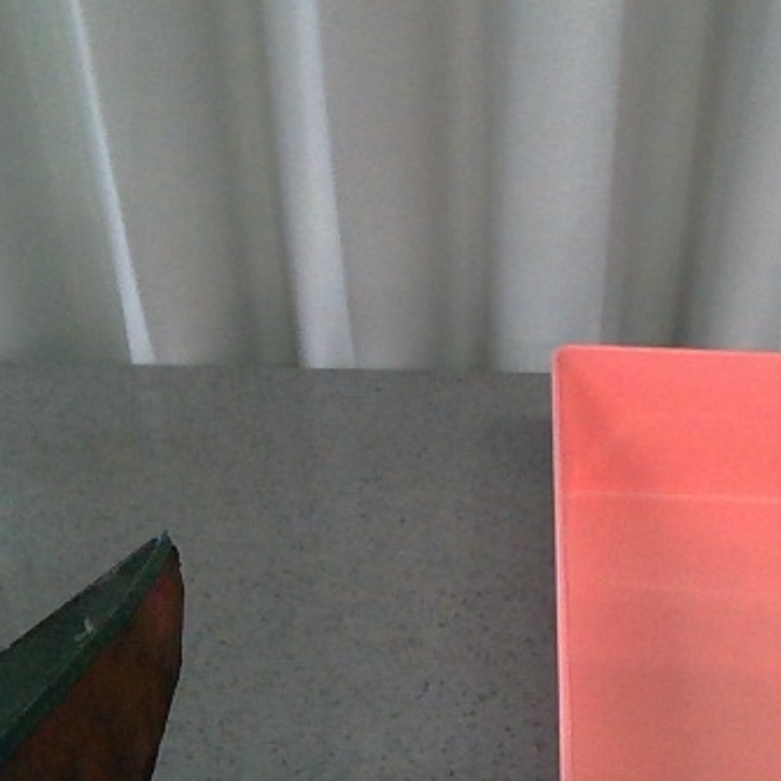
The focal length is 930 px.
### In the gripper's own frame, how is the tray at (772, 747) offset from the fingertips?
12.9 cm to the right, 30.0 cm down and 20.5 cm forward

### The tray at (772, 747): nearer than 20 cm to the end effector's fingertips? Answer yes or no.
no

